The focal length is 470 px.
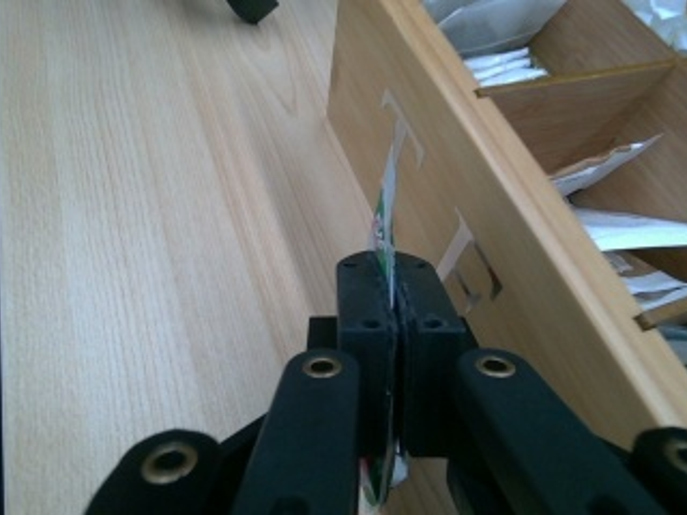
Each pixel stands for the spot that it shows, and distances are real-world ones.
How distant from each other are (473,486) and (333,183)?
149mm

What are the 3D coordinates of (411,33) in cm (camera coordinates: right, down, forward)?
(2.0, -6.6, 13.7)

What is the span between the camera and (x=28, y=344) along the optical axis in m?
0.151

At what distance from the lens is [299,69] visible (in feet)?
0.776

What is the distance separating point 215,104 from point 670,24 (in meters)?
0.191

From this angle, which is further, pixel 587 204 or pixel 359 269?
pixel 587 204

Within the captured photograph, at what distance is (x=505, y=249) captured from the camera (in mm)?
115

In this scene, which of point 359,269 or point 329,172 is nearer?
point 359,269

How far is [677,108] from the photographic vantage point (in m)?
0.144

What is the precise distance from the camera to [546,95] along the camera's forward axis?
134 millimetres

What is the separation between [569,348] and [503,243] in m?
0.029

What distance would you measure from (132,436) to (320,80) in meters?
0.179

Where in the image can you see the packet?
(383, 219)

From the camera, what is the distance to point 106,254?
17.1 centimetres

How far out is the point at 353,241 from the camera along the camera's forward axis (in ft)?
0.609

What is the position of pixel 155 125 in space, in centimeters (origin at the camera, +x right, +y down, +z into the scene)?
(-8.3, -5.9, 20.6)

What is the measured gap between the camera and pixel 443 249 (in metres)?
0.146

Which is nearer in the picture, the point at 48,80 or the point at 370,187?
the point at 370,187
